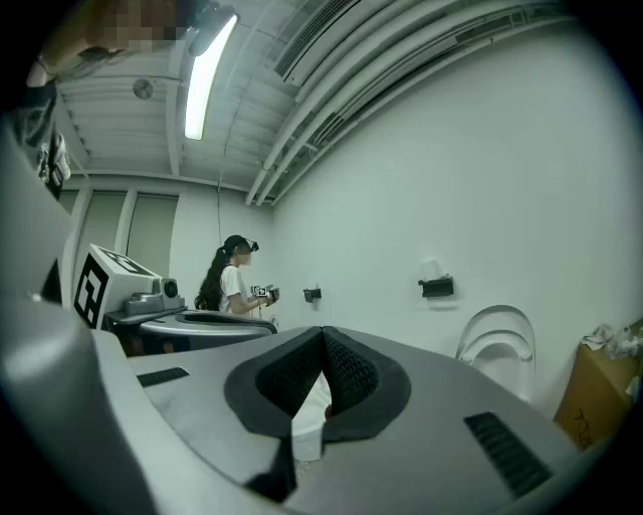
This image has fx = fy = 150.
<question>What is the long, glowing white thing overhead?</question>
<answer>A ceiling light</answer>
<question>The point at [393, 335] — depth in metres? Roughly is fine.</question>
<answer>~1.0 m</answer>
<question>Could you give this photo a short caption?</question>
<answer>Person with headgear in a white-walled room</answer>
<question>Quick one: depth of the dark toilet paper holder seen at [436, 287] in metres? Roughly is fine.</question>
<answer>~0.7 m</answer>
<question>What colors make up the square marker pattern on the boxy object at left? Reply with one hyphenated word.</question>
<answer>Black-and-white</answer>
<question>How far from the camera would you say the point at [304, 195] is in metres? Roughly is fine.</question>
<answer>~1.9 m</answer>
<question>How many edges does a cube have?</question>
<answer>Twelve edges</answer>
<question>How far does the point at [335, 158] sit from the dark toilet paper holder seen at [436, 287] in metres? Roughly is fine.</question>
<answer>~1.5 m</answer>
